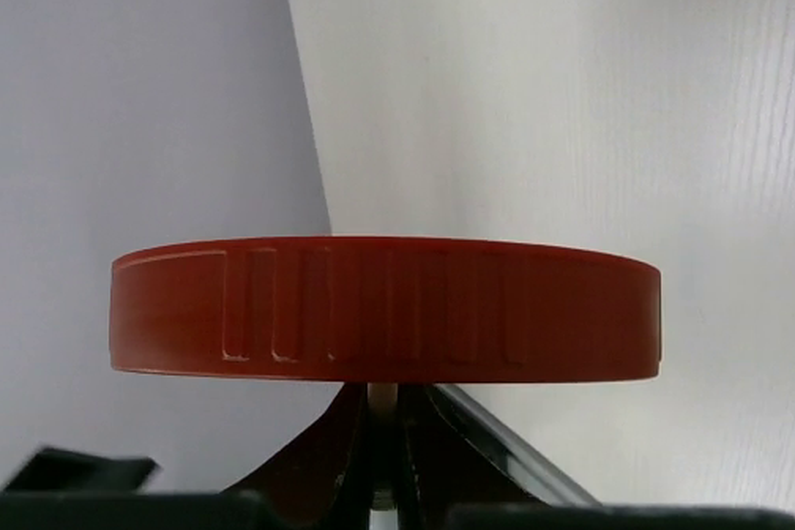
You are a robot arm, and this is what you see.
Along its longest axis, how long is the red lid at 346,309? roughly 9.7 centimetres
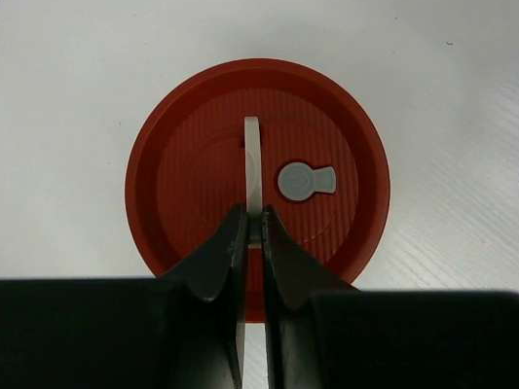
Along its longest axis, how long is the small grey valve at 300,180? roughly 2.4 centimetres
